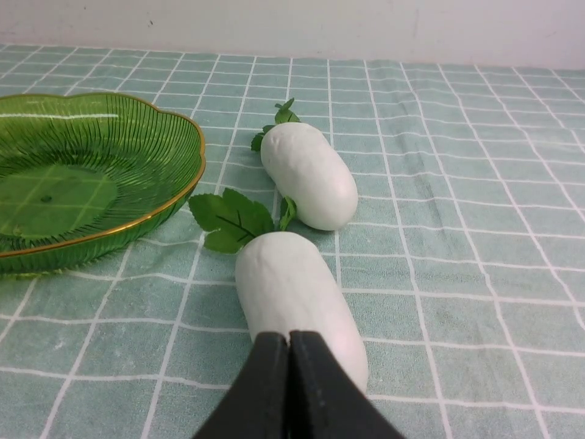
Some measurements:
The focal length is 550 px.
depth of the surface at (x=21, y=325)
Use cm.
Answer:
31.4 centimeters
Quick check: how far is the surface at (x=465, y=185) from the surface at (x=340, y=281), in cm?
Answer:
17.7 centimeters
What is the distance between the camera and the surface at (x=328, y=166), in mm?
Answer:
395 millimeters
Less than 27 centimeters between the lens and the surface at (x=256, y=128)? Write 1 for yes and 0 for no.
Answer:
0
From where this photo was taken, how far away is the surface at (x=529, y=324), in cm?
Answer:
33.6 centimeters
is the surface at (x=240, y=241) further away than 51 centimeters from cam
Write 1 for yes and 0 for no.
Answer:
0
